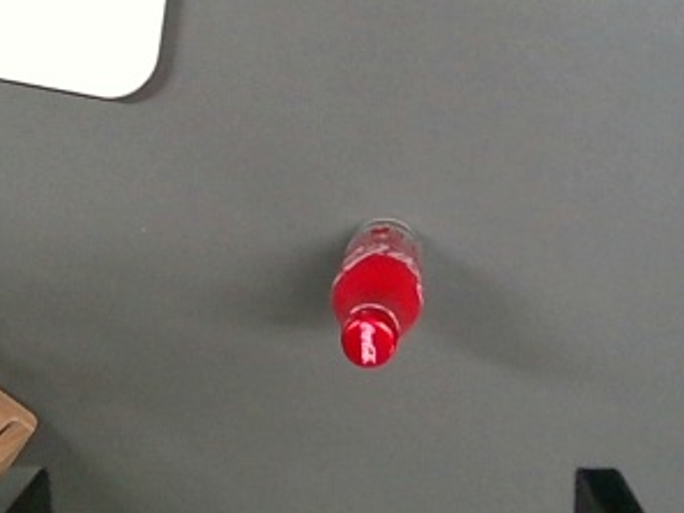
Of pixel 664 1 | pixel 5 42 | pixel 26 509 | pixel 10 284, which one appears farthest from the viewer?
pixel 10 284

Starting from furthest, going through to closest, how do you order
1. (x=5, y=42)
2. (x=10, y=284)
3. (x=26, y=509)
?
(x=10, y=284), (x=5, y=42), (x=26, y=509)

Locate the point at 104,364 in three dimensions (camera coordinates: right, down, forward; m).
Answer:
(-0.174, 0.079, 0.664)

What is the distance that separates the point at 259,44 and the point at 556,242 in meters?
0.25

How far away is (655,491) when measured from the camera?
0.65 metres

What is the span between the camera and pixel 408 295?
49.5cm

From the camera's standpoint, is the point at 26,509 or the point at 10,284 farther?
the point at 10,284

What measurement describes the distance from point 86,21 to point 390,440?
368 millimetres

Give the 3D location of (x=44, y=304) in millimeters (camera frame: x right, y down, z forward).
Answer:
(-217, 34, 657)

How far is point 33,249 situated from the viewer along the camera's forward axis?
64.8 centimetres

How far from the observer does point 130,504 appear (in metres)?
0.69

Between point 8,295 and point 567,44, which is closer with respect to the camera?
point 567,44

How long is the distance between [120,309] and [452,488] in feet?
0.90

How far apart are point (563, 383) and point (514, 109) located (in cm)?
19.9

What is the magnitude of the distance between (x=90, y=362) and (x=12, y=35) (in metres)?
0.24

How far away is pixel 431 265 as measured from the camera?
62.6 centimetres

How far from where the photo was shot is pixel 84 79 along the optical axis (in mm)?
613

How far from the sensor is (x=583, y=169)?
60.2cm

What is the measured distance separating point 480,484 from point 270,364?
0.18 metres

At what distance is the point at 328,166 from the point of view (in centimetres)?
61.6

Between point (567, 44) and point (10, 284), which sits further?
point (10, 284)

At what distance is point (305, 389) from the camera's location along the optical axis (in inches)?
25.82

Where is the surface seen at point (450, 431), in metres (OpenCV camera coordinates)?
(0.078, 0.126, 0.654)
